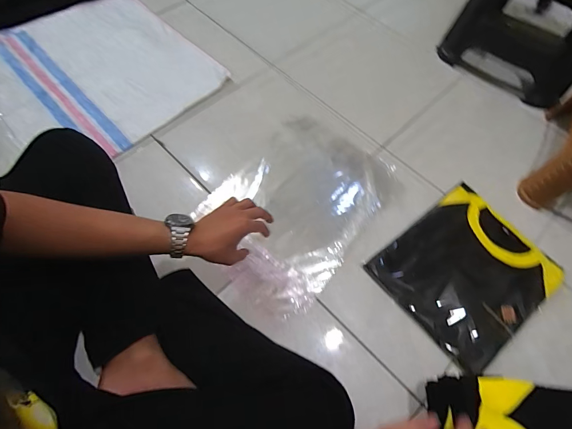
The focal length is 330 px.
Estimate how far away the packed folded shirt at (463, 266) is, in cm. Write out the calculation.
Endpoints: (411, 224), (518, 330)
True span: about 31.0 cm
Span in pixels = sqrt((518 - 411)^2 + (330 - 224)^2) = 151 px
Depth = focal length * true span / span in pixels = 330 * 31.0 / 151 = 67.7 cm
